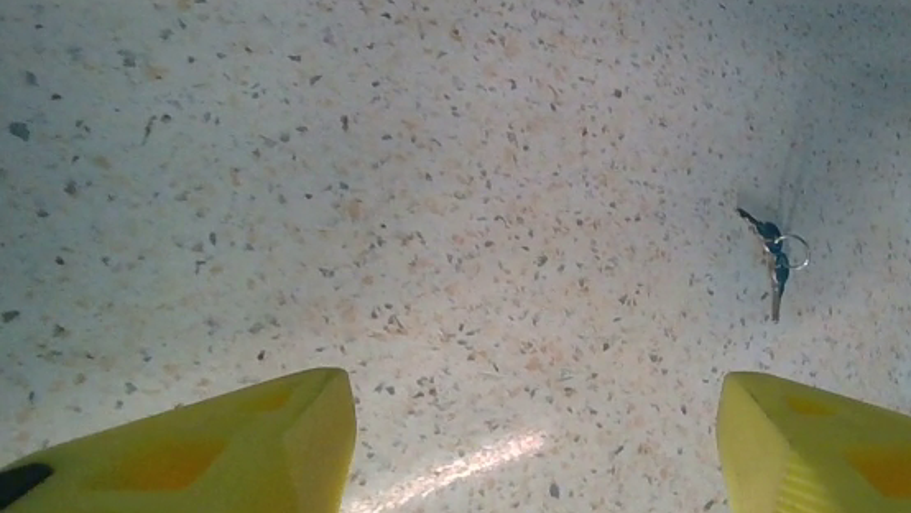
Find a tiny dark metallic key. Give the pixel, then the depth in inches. (773, 257), 10.9 inches
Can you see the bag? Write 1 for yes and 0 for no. 0
